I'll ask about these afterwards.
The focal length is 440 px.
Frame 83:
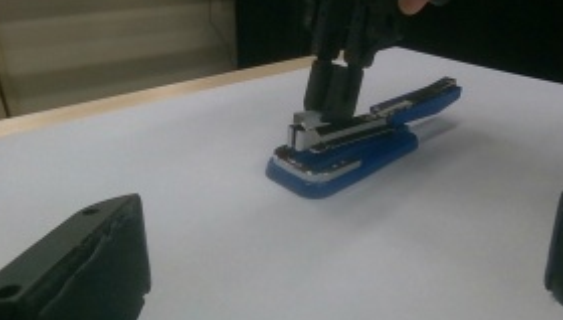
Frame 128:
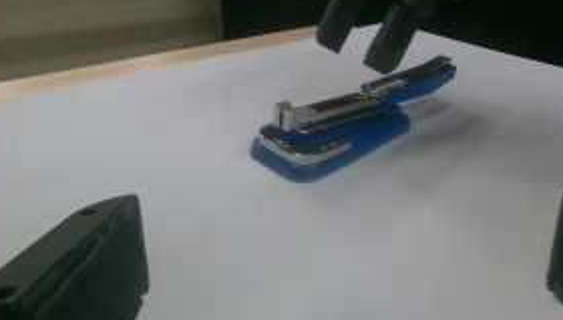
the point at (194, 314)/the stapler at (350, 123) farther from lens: the stapler at (350, 123)
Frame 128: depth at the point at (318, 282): 8.1 in
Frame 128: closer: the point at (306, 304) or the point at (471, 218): the point at (306, 304)
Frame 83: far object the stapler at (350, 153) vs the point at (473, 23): the point at (473, 23)
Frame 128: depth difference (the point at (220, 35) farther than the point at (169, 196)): 63.2 in
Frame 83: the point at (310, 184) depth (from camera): 11.5 in
